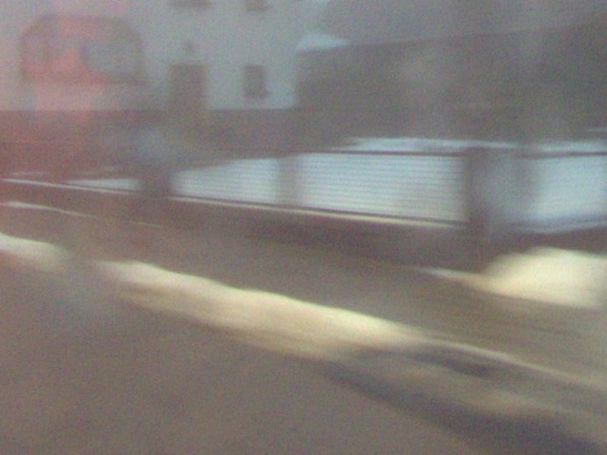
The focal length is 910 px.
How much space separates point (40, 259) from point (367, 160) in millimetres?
5744

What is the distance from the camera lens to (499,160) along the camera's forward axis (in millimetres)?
13964

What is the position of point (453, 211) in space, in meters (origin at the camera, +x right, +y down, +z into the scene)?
(1.51, -0.14, 9.08)

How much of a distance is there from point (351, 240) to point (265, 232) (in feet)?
5.15

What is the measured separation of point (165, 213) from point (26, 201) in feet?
14.5

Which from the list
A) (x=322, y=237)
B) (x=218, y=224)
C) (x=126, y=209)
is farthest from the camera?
(x=126, y=209)

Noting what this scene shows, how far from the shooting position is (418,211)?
927 cm

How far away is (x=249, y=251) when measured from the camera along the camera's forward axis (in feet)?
32.8

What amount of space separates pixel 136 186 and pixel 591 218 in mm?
6739

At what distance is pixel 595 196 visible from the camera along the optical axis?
927 centimetres

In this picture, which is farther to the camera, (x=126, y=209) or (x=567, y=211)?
(x=126, y=209)

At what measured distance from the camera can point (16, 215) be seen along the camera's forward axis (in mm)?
14837

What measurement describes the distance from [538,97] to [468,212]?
643 centimetres

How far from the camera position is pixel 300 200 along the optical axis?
1024 centimetres

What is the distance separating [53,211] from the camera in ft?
48.3

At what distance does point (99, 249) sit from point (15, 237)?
1642 mm

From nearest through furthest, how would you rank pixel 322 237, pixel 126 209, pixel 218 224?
pixel 322 237 → pixel 218 224 → pixel 126 209

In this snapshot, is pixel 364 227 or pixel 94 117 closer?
pixel 364 227

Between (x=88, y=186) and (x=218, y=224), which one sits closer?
(x=218, y=224)

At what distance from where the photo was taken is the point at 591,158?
479 inches

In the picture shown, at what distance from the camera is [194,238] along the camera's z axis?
11.0 metres

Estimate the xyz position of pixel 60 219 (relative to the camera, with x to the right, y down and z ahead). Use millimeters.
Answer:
(-3288, -160, 13743)

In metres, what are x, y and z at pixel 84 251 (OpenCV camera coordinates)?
(-2.27, 0.21, 10.57)
